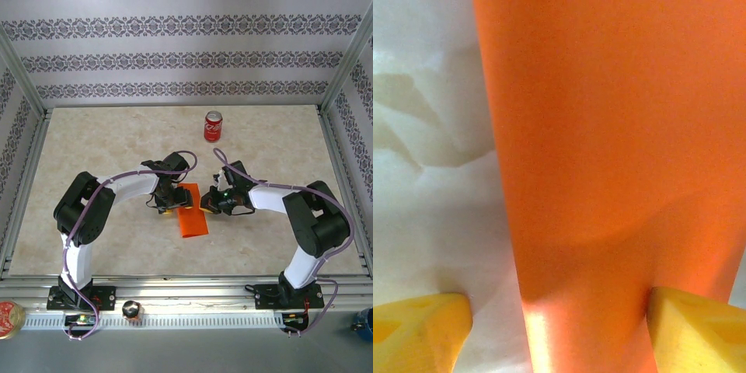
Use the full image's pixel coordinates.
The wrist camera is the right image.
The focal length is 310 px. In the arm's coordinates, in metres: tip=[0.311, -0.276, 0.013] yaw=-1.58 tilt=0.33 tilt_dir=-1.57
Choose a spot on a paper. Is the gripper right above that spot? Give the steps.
Paper: at (619, 156)
Spot straight below the gripper: (553, 300)
Error right in the picture: about 0.016 m
Error up in the picture: about 0.046 m
Picture right, in the arm's axes = (cos(yaw), sin(yaw)) = (cos(-1.58), sin(-1.58)) = (-0.009, -1.000)
Picture up, in the arm's axes = (-sin(yaw), cos(yaw)) = (1.000, -0.009)
Move = error right * picture right + error up * picture up = 0.016 * (-0.009, -1.000) + 0.046 * (1.000, -0.009) = (0.046, -0.016) m
Target = tip + move = (0.311, -0.276) + (0.046, -0.016) = (0.357, -0.292) m
Length of the move = sqrt(0.046^2 + (-0.016)^2) = 0.049 m
Lined up (within 0.02 m)? 0.049 >= 0.02, so no
